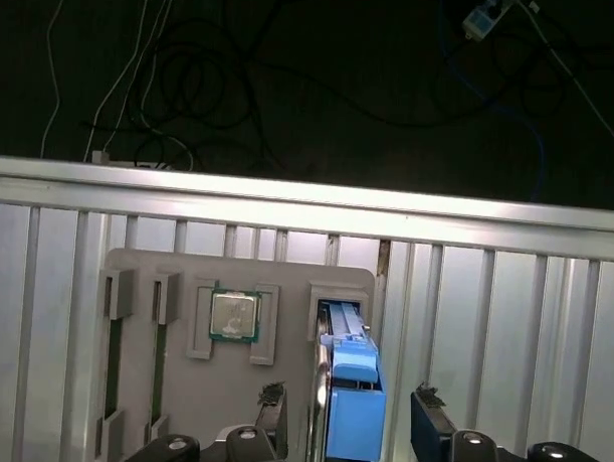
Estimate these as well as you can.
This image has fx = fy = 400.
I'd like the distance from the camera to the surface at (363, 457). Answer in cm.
14.7 centimeters
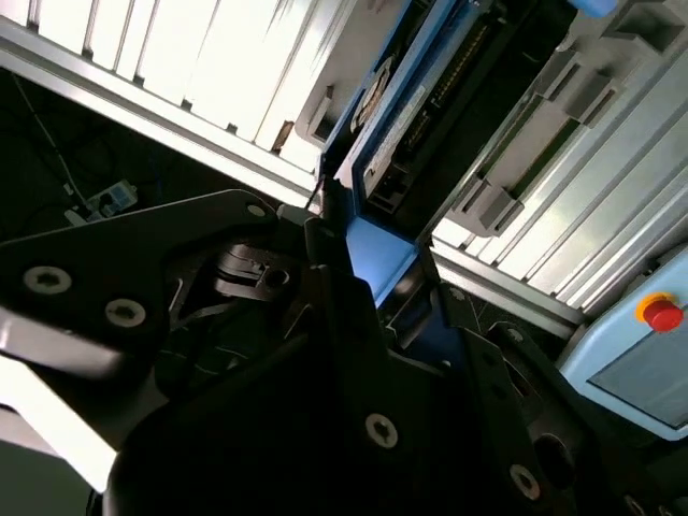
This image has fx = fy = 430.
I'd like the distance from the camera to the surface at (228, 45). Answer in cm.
32.2 centimeters
